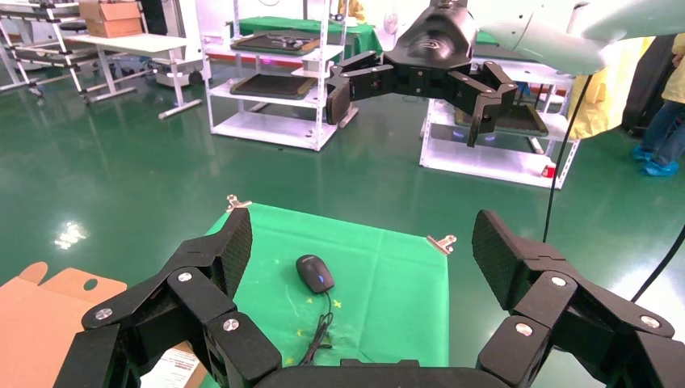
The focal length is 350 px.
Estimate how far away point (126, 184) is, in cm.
227.5
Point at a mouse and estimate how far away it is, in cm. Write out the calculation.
Pixel: (313, 270)
Edge pixels: (303, 256), (326, 291)
Span in pixels = √((326 − 303)² + (291 − 256)²) = 42 px
True span ≈ 9.2 cm
Depth = focal length × true span / span in pixels = 350 × 9.2 / 42 = 76.7 cm
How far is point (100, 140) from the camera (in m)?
2.785
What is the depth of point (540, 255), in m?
0.121
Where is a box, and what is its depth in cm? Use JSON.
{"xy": [112, 19], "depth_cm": 316.2}
